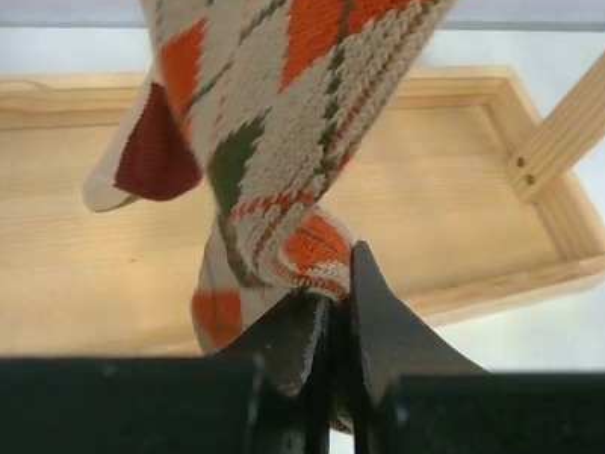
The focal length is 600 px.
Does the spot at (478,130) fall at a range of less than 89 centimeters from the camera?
yep
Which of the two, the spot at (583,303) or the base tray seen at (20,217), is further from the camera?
the spot at (583,303)
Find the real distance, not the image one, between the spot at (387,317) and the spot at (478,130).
54.7 centimeters
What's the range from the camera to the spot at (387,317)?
9.7 centimeters
